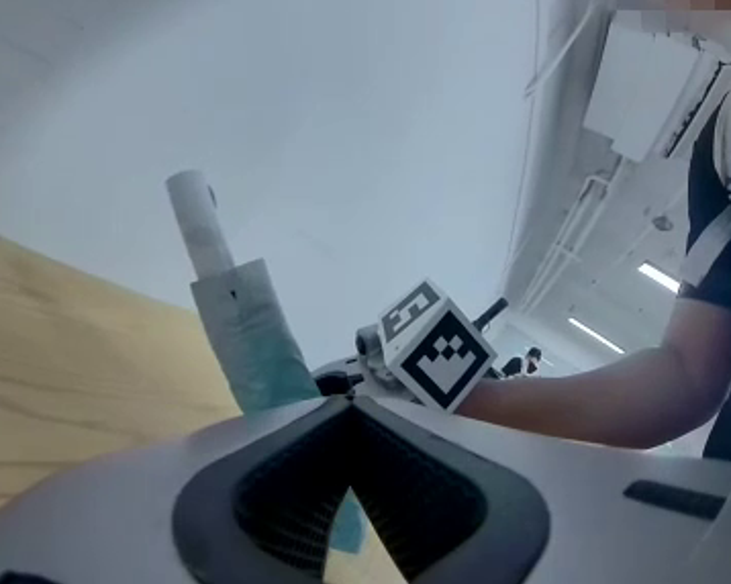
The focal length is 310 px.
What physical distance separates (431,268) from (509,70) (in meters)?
0.851

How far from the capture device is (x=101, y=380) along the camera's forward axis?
237mm

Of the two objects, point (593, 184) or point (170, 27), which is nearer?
point (170, 27)

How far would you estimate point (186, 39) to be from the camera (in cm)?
25.2

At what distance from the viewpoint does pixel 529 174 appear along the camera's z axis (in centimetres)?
193.4

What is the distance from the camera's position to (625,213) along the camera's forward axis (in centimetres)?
302.2

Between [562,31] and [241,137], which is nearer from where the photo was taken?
[241,137]

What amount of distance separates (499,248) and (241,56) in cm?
242.0

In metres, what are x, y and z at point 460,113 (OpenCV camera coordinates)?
(0.288, -0.516, 0.791)

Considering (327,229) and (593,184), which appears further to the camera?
(593,184)

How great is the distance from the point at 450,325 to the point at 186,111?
0.390m

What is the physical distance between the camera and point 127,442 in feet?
0.693

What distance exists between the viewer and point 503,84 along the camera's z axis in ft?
2.943

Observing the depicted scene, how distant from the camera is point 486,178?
1.264 metres

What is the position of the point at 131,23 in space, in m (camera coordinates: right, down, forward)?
(-0.250, -0.277, 0.198)

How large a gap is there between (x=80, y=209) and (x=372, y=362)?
383 millimetres

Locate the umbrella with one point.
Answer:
[248,329]

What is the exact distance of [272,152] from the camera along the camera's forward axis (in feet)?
1.454
